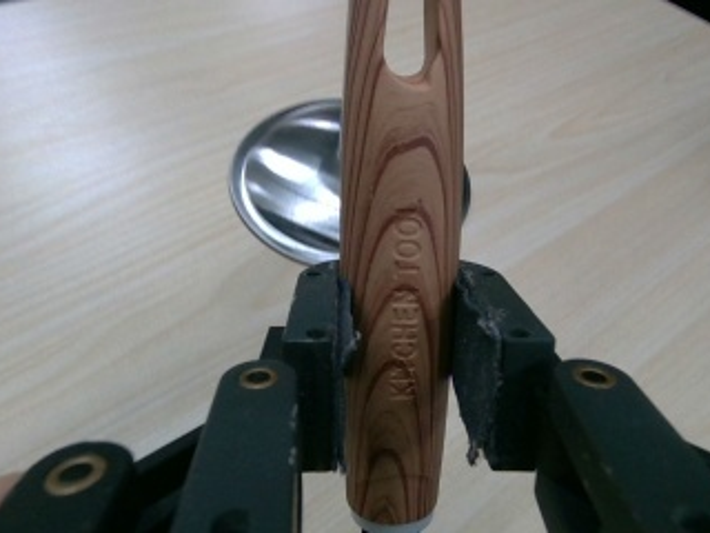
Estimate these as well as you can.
Distance from the wooden-handled utensil near x=400, y=223 to pixel x=422, y=136? around 1.6cm
Which object has the greater depth, pixel x=657, y=500 or pixel x=413, y=223? pixel x=413, y=223
How far is it from pixel x=413, y=223 over to pixel x=282, y=41? around 35.1cm
what is distance of the wooden-handled utensil near x=400, y=223 to the camera around 9.1cm
Depth to pixel x=41, y=92, please. around 32.4cm
